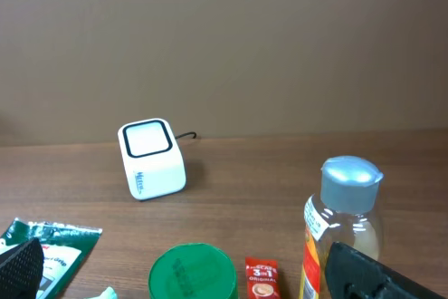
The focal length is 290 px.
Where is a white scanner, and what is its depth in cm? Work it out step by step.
Position in the image: (147, 143)
Edges: (124, 164), (179, 151)
Apparent size = √((179 - 124)² + (164 - 151)²) = 57 px
Actual size ≈ 8.6 cm
Depth = focal length · actual size / apparent size = 290 · 8.6 / 57 = 43.8 cm
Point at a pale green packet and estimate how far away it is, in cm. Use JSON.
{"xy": [67, 240], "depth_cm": 38.3}
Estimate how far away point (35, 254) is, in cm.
9.1
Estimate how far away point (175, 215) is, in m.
0.414
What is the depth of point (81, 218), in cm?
43.1
